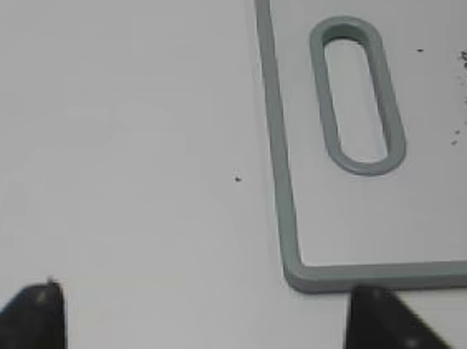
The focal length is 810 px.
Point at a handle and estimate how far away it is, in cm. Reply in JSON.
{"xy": [341, 27], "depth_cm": 46.4}
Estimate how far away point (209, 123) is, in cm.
43.3
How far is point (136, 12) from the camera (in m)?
0.491
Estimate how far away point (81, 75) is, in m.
0.462
